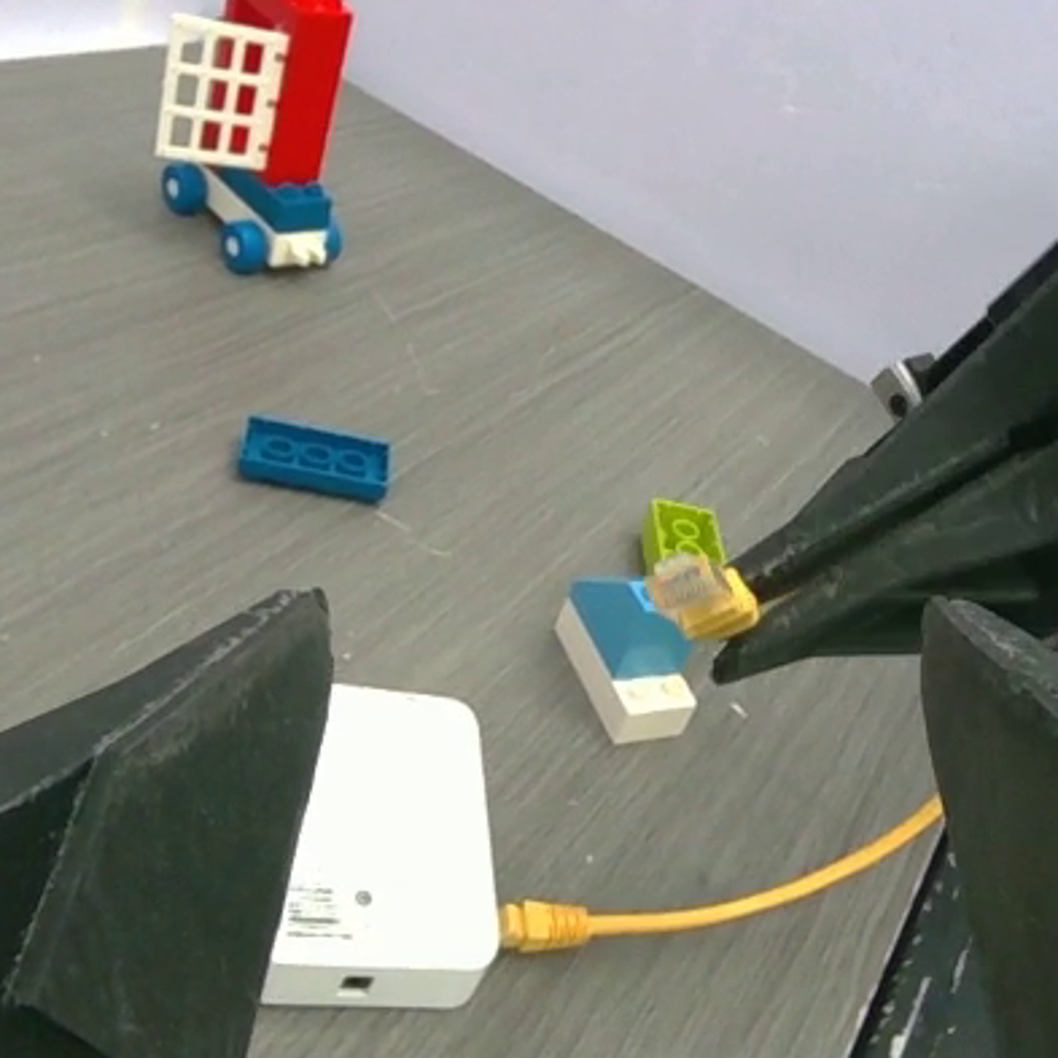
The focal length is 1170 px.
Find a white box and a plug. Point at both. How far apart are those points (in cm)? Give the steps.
White box: at (378, 868), depth: about 34.5 cm
Plug: at (703, 601), depth: about 20.4 cm
Offset in the image plane: about 12.9 cm
Depth offset = 34.5 - 20.4 = 14.1 cm
Straight-line distance = sqrt(offset in the image plane^2 + depth offset^2) = sqrt(12.9^2 + 14.1^2) = 19.1 cm
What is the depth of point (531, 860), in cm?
39.8
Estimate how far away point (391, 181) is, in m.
0.784
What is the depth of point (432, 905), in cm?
34.1
